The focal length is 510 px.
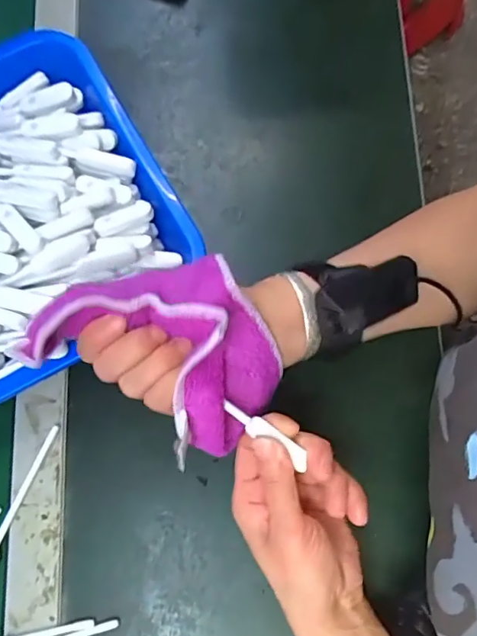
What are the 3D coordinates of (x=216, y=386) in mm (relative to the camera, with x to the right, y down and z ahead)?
(-13, 46, 301)

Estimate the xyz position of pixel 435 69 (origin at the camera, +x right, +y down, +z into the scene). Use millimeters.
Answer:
(487, -585, 1375)

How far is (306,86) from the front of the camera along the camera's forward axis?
0.503m

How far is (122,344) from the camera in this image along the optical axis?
0.308 m

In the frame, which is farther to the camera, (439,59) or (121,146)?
(439,59)

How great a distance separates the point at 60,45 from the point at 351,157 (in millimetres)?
253

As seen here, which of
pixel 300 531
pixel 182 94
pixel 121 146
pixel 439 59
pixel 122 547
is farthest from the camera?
pixel 439 59

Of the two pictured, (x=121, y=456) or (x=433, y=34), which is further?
(x=433, y=34)

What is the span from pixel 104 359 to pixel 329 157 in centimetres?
28.1

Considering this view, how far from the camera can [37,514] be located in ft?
1.187

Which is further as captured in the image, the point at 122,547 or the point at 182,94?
the point at 182,94

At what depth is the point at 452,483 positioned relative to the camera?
0.287 m

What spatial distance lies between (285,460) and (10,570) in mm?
230

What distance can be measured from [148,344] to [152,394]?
3.1cm

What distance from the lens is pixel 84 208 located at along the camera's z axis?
391mm

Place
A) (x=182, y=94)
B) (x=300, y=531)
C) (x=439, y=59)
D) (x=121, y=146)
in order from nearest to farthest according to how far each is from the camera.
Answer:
(x=300, y=531) → (x=121, y=146) → (x=182, y=94) → (x=439, y=59)

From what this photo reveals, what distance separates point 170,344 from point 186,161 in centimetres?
21.8

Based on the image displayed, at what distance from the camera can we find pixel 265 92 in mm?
501

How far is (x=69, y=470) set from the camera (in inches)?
14.78

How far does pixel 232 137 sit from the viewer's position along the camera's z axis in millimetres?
479

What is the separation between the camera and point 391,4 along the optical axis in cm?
53.2

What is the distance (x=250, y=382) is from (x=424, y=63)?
4.328 ft

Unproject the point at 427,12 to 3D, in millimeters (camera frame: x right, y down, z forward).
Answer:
(456, -706, 1369)
